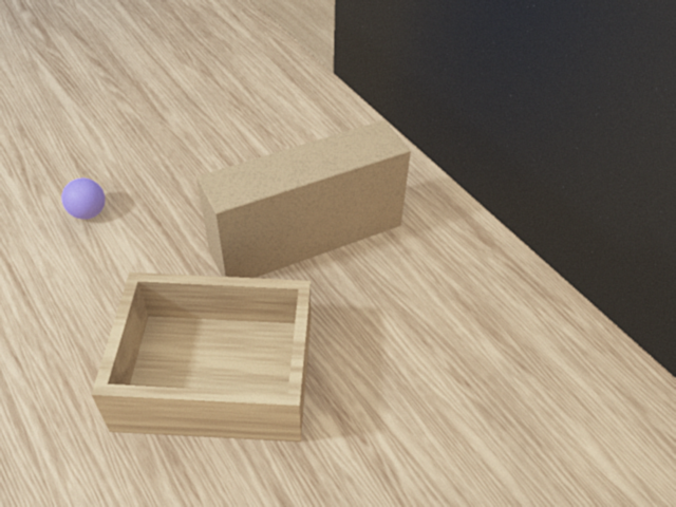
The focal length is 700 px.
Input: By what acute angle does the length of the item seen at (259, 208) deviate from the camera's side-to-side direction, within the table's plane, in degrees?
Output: 26°
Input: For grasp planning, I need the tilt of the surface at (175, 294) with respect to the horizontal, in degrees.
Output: 90°
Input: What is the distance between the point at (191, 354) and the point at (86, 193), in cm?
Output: 20.0 cm
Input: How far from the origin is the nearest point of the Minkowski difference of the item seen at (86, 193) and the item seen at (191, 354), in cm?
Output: 12.3 cm
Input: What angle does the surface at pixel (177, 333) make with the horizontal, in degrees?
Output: 0°
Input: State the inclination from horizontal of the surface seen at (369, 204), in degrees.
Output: 90°
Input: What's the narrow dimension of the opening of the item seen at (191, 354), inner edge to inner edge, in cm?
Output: 9.5 cm
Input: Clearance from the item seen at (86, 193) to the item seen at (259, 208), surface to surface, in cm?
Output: 11.4 cm
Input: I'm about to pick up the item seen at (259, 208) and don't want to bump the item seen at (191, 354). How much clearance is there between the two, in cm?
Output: 3.3 cm
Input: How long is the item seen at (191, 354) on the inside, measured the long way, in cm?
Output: 13.1 cm
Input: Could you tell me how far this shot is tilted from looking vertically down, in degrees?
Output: 41°
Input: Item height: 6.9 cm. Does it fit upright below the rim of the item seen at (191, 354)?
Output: no
